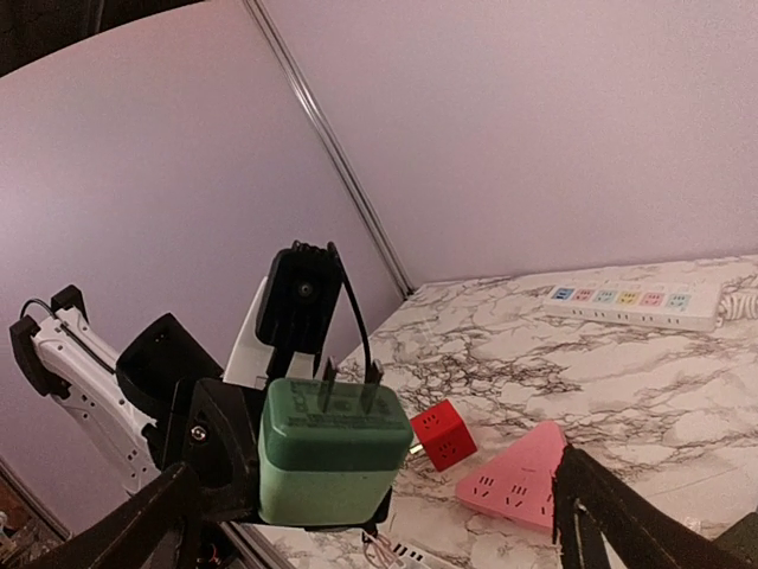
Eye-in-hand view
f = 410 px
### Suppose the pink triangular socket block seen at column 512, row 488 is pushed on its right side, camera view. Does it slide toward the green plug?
Yes.

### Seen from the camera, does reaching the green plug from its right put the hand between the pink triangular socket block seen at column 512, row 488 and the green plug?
Yes.

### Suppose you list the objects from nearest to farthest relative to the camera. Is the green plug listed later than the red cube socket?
No.

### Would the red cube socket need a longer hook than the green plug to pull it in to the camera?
Yes.

